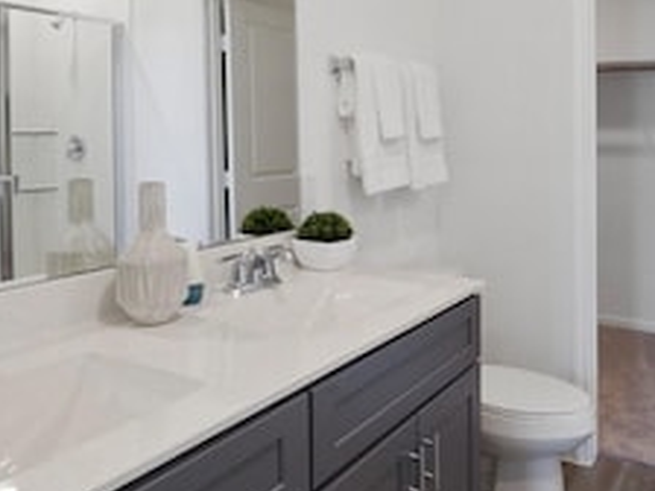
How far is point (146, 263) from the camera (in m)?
1.35
